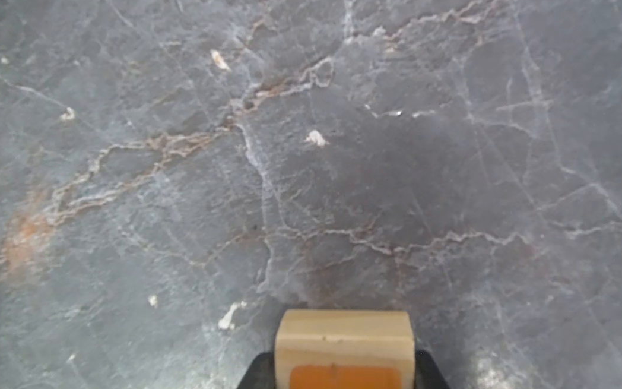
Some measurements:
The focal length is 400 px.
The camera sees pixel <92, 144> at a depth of 10.7 centimetres.
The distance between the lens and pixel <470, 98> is 9.3 centimetres.
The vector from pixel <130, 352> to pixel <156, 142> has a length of 5.1 centimetres.
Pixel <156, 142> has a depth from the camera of 10.5 centimetres.
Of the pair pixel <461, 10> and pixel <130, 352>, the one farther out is pixel <130, 352>.
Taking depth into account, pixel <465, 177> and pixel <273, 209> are 4.8 centimetres apart.
